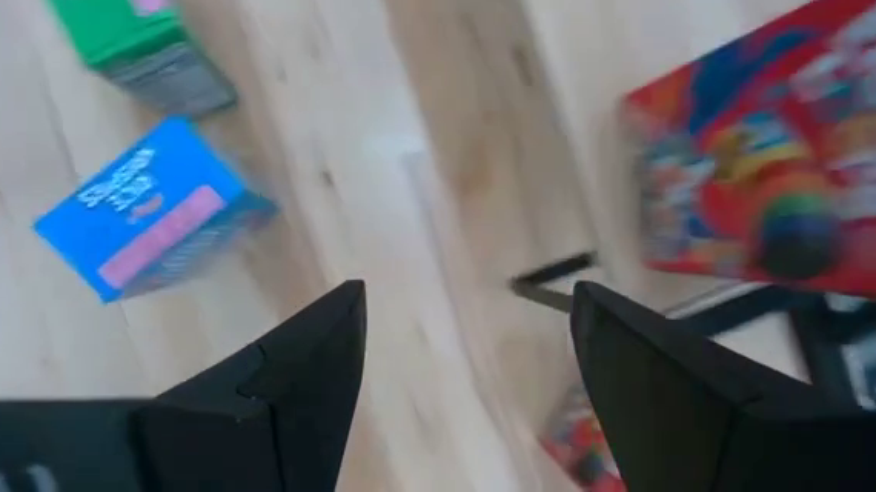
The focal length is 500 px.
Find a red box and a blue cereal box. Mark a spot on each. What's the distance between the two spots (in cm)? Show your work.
Red box: pixel (773, 123), depth ≈ 14.5 cm
Blue cereal box: pixel (159, 212), depth ≈ 19.9 cm
Offset in the image plane ≈ 21.2 cm
Depth offset = 19.9 - 14.5 = 5.4 cm
Total distance = √(offset in the image plane² + depth offset²) = √(21.2² + 5.4²) = 21.9 cm
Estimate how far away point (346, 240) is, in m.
0.331
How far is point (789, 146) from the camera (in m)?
0.142
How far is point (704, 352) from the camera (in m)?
0.071
